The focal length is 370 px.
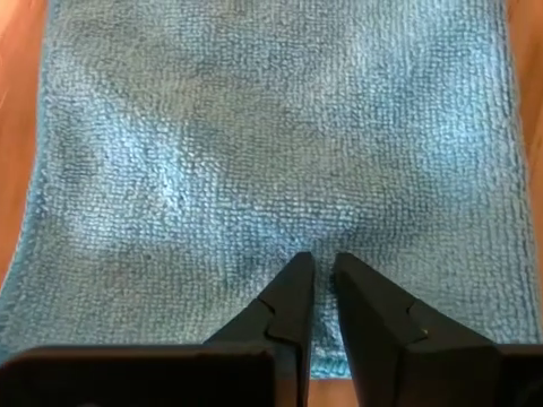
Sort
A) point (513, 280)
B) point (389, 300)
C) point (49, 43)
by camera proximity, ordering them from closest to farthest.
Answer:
point (389, 300)
point (513, 280)
point (49, 43)

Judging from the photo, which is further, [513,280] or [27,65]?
[27,65]

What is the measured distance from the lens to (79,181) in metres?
0.119

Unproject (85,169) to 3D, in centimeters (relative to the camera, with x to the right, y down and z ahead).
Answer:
(-5.9, -1.1, 11.9)

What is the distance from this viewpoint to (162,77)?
0.402ft

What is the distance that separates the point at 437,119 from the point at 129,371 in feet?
0.363

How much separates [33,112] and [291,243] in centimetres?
9.7

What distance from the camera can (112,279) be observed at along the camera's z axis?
113 millimetres

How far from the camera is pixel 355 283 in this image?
0.082 meters

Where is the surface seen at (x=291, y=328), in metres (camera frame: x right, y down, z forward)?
(0.003, 0.021, 0.062)

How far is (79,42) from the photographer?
4.98 inches

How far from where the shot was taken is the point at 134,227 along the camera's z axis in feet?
0.377

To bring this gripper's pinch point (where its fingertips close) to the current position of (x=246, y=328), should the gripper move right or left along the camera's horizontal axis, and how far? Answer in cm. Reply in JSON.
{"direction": "left", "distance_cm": 2.2}

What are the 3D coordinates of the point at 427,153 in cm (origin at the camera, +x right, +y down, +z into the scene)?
(4.9, -1.6, 11.2)

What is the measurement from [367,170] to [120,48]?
91 millimetres

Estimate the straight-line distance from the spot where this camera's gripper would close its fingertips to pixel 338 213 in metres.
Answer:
0.017

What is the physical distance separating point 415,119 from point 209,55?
0.071 metres

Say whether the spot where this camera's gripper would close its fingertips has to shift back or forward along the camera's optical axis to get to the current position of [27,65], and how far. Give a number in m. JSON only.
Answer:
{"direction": "forward", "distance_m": 0.022}

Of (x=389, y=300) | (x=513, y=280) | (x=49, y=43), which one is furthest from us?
(x=49, y=43)

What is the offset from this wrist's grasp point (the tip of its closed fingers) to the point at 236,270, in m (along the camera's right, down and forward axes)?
(-0.028, 0.000, 0.002)

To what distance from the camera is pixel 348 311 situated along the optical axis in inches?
3.40

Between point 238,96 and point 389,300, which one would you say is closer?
point 389,300

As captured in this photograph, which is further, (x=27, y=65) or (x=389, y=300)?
(x=27, y=65)

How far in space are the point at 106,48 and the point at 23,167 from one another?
48mm

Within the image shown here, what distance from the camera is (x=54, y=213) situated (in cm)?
11.7

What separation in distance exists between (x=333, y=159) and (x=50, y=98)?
9.4 centimetres

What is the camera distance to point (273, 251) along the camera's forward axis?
110 millimetres
